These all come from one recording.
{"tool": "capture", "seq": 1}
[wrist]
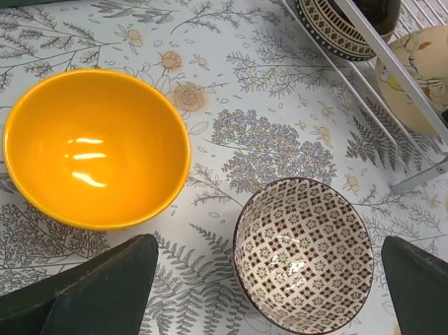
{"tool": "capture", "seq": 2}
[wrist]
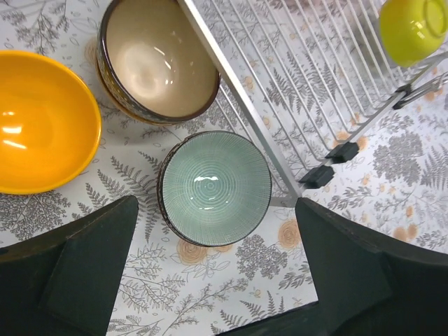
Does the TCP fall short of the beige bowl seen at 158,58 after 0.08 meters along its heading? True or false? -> True
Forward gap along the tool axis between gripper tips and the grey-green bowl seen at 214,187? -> 0.091 meters forward.
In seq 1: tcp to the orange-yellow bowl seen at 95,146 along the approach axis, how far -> I'd say 0.126 meters.
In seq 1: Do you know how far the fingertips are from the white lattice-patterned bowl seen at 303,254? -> roughly 0.191 meters
